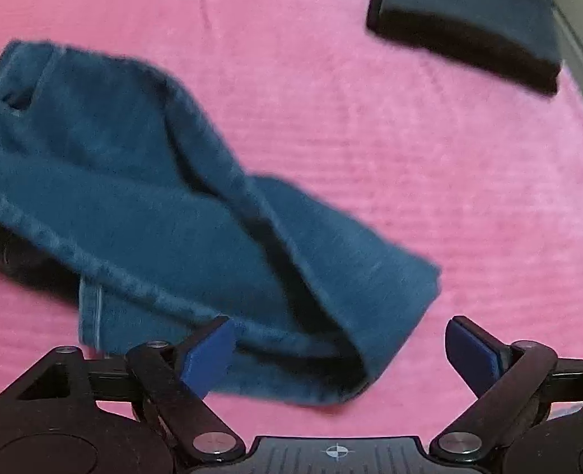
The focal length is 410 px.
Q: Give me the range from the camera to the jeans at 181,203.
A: Depth: 13.2 in.
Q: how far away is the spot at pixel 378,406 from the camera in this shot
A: The depth is 12.9 in.
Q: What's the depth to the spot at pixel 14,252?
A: I'd say 12.2 in.
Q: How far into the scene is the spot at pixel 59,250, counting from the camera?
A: Roughly 11.7 in.
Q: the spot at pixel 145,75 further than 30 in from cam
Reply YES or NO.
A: NO
